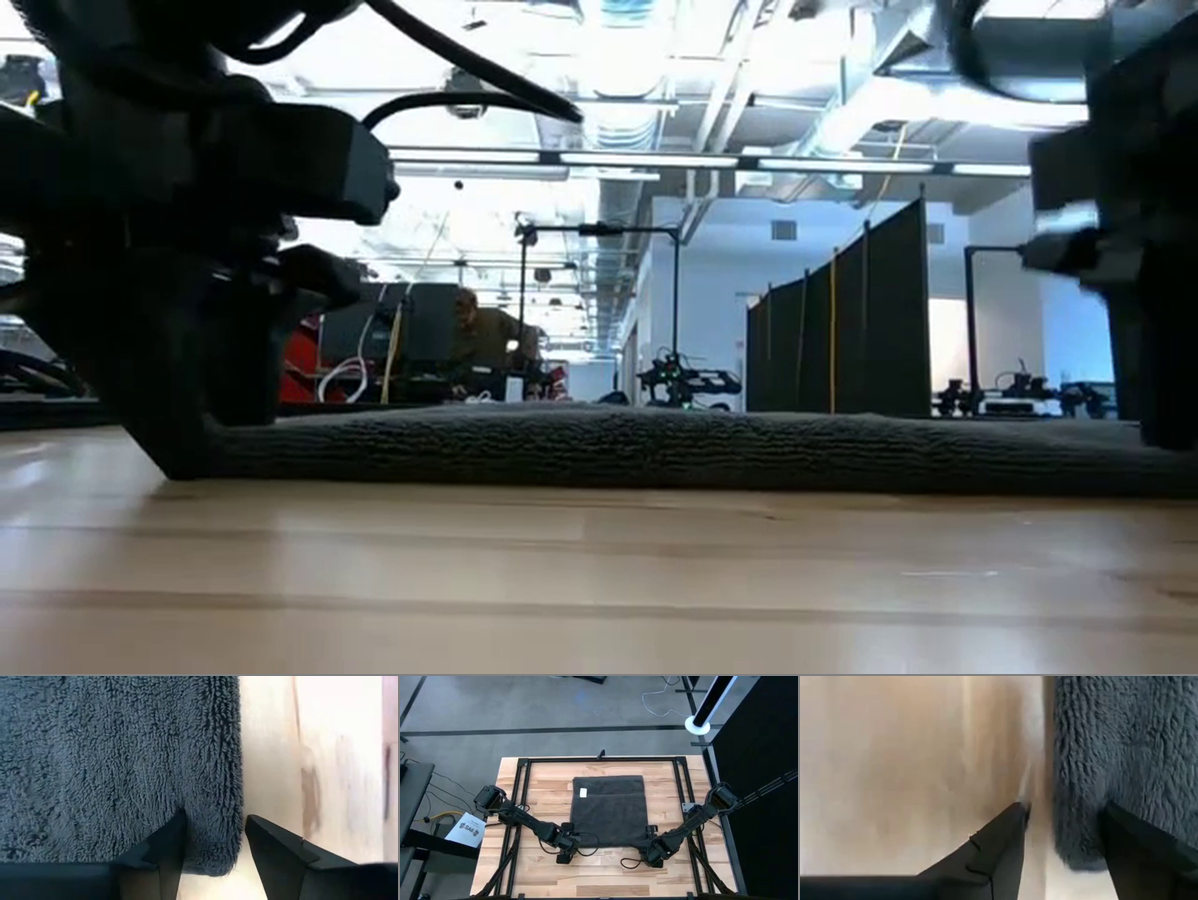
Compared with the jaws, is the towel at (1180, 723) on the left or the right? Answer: Right
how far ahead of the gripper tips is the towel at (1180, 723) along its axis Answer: 11 mm
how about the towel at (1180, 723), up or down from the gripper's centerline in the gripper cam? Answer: Up
